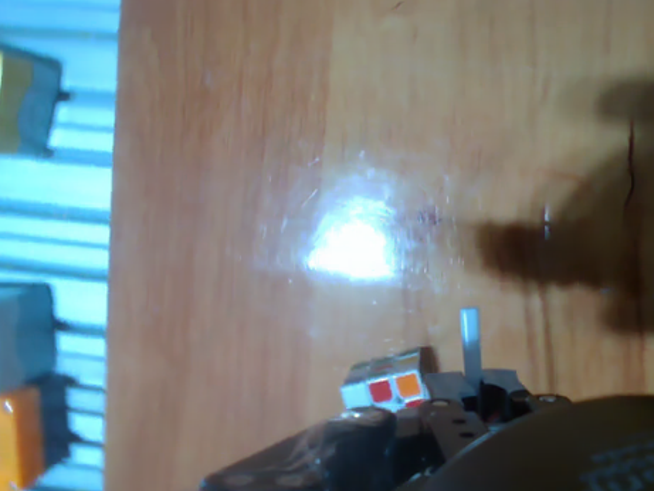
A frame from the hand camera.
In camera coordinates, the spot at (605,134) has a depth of 17 in.
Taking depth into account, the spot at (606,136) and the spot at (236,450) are 14 in apart.
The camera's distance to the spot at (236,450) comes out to 20 in.
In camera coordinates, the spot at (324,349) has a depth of 19 in.
